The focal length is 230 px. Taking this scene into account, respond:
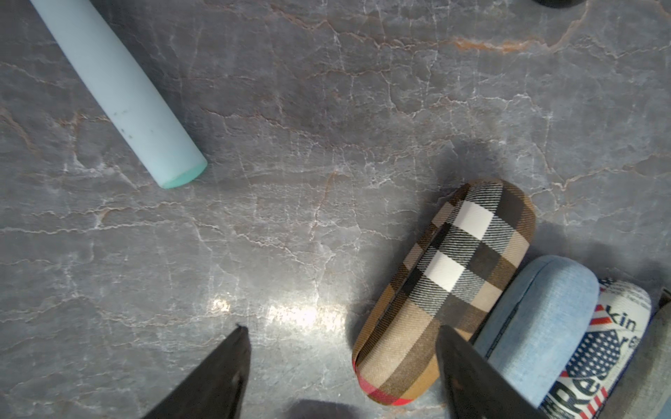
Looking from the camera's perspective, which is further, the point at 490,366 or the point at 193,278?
the point at 193,278

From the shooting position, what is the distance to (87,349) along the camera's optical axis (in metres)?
0.149

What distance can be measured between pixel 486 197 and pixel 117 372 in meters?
0.256

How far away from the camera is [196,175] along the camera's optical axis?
5.13 inches

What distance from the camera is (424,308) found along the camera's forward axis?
139 millimetres

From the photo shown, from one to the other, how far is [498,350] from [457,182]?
125 millimetres

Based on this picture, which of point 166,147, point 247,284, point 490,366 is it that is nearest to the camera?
point 490,366

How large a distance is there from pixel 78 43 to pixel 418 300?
0.200 m

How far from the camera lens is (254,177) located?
14.5cm

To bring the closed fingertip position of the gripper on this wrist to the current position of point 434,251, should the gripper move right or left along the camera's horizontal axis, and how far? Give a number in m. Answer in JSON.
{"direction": "right", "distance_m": 0.059}

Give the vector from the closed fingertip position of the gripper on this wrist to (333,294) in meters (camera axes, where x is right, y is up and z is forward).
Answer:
(-0.003, -0.009, 0.073)

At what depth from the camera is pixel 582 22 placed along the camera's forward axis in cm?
15.9

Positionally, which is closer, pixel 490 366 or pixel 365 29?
pixel 490 366

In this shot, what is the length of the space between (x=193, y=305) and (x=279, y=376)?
80 mm

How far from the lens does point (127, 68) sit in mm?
107

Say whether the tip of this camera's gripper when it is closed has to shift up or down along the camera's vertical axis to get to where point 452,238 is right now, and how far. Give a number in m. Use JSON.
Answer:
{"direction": "up", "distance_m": 0.033}

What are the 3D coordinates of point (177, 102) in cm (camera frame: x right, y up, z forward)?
(-8.9, 5.4, 13.1)

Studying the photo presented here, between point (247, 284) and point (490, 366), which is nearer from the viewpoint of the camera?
point (490, 366)

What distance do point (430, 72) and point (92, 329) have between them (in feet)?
0.858

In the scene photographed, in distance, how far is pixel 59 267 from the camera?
5.43 inches

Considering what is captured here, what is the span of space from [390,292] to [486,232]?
0.068 meters

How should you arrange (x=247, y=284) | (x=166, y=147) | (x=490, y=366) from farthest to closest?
(x=247, y=284)
(x=166, y=147)
(x=490, y=366)

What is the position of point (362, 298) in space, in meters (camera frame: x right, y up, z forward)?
(0.018, -0.063, 0.173)

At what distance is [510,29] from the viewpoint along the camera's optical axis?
0.499 feet

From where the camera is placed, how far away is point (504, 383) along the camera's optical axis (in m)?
0.068

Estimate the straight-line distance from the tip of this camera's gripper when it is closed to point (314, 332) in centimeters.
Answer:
8.7

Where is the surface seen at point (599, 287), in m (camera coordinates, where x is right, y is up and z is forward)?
(0.206, -0.060, 0.185)
